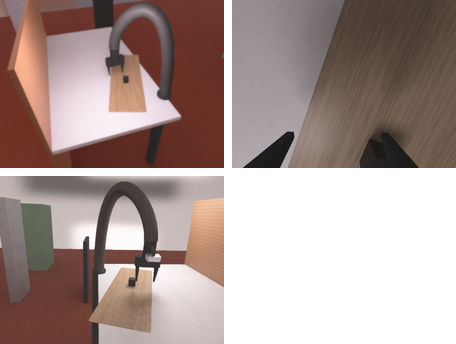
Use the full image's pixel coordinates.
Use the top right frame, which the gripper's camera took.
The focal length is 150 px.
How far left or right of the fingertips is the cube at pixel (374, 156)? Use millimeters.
Right by 40 mm.
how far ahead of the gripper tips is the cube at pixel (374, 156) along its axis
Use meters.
0.012 m.
